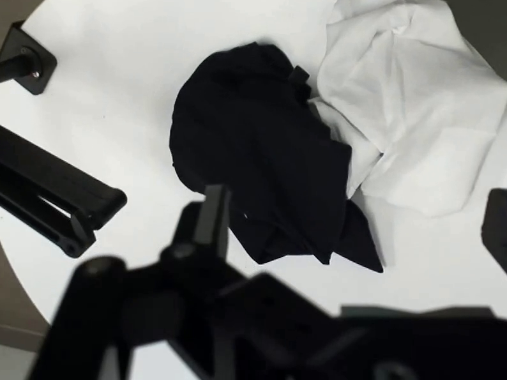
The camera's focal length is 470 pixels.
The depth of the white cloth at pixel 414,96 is 523 mm.
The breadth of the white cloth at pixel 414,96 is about 208 mm.
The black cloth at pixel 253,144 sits 576 mm from the camera.
